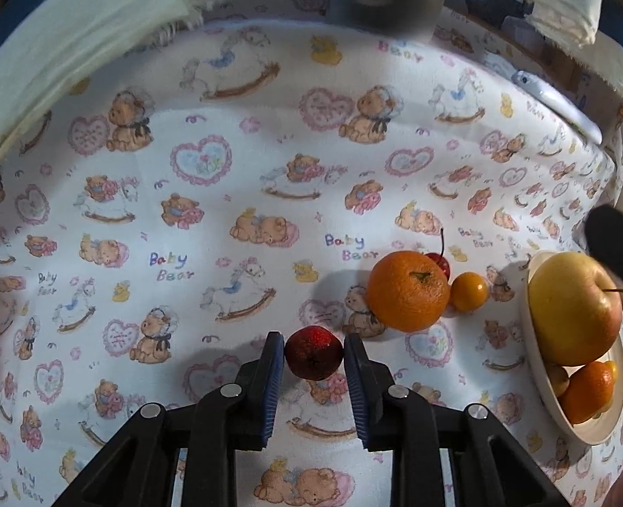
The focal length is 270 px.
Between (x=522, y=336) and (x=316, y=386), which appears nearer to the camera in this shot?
(x=316, y=386)

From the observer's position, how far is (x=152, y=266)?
0.558 feet

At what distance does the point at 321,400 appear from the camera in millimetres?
128

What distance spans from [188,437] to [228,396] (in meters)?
0.019

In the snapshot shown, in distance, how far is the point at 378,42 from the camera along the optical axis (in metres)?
0.108

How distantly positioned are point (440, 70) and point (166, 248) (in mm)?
216

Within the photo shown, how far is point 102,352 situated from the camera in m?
0.124

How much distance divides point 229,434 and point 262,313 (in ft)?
0.327

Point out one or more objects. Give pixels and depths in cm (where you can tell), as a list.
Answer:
- big yellow apple (573, 309)
- small dark red fruit (313, 358): 10.9 cm
- cream bowl (584, 434)
- orange fruit (586, 391)
- cherry (440, 262)
- small yellow-orange fruit (469, 291): 15.7 cm

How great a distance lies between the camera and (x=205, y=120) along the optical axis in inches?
4.75

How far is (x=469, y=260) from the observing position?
0.205 m

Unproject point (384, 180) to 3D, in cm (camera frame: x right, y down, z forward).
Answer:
(5.3, -5.3, 18.7)

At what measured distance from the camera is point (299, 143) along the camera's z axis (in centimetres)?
14.2

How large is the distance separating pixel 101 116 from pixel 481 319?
0.906 feet

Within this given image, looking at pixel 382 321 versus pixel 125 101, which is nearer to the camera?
pixel 125 101

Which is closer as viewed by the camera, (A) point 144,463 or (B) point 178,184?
(A) point 144,463

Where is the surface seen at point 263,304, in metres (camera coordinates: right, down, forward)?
(-0.029, 0.031, 0.162)

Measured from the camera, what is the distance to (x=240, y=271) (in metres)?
0.175
